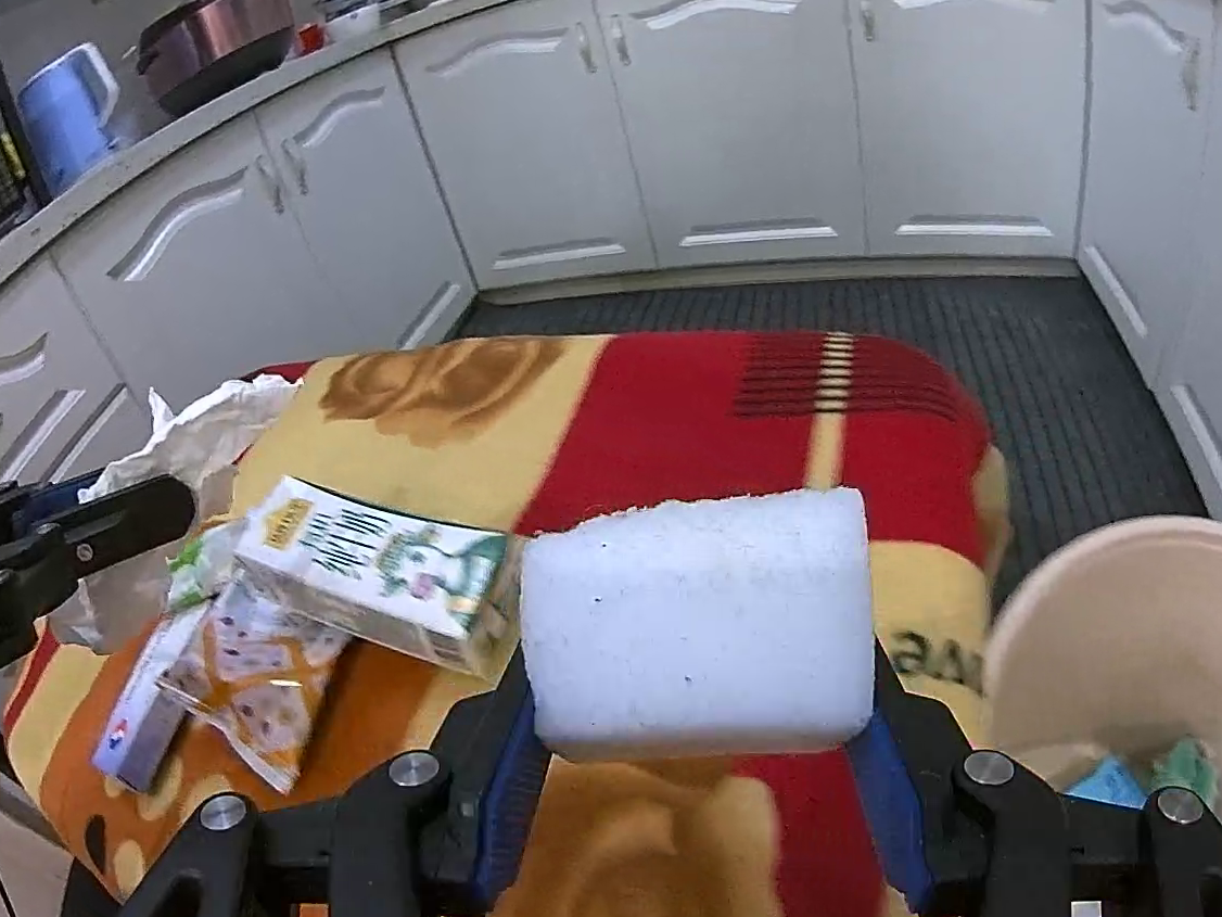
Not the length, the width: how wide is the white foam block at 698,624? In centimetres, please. 5.3 centimetres
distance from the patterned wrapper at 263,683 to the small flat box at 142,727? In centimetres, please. 8.9 centimetres
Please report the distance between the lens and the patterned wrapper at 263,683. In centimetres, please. 21.7 centimetres
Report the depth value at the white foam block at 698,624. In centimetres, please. 9.6 centimetres
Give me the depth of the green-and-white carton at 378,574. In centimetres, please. 23.0 centimetres
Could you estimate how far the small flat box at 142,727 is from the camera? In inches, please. 8.5 inches
